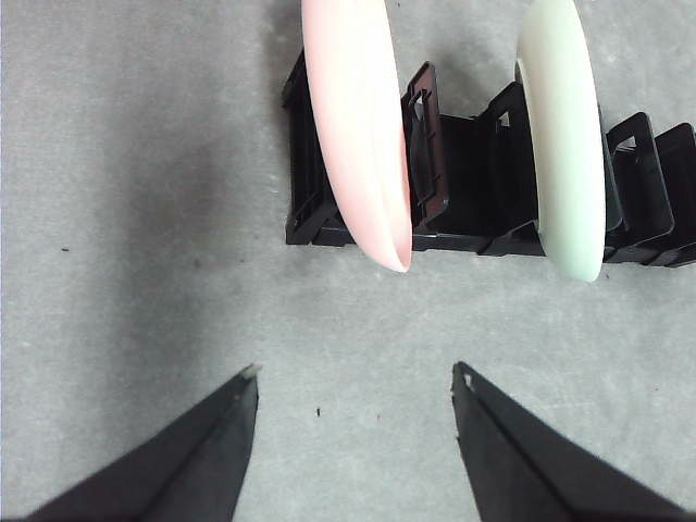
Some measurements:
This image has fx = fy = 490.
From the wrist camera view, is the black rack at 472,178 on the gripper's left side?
no
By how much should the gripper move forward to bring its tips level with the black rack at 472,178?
310mm forward.
